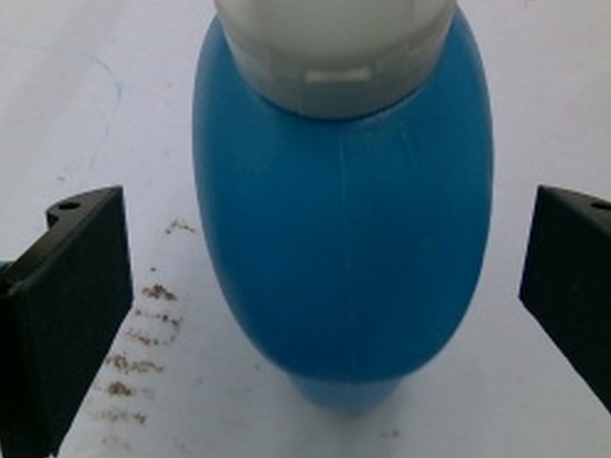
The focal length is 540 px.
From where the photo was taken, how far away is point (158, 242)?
0.259 metres

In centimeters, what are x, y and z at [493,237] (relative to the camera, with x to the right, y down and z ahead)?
(8.6, 0.4, 25.0)

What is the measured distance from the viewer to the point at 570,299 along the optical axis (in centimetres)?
9.4

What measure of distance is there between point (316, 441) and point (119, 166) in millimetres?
166

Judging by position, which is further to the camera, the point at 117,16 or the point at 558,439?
the point at 117,16

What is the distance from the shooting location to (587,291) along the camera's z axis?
0.090 metres

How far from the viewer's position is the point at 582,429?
0.221m

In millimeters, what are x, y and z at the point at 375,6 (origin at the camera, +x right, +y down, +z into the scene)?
(8, -26, 63)

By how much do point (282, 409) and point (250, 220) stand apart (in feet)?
0.543

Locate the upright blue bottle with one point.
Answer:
(343,220)

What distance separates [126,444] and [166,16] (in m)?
0.232

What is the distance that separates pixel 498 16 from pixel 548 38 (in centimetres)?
2.9

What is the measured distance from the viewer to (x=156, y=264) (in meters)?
0.255

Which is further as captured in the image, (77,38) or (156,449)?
(77,38)

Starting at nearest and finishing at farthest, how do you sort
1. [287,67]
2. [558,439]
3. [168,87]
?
[287,67], [558,439], [168,87]

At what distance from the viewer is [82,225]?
8.4 centimetres

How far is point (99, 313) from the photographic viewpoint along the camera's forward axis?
89 mm

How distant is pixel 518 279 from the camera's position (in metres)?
0.243
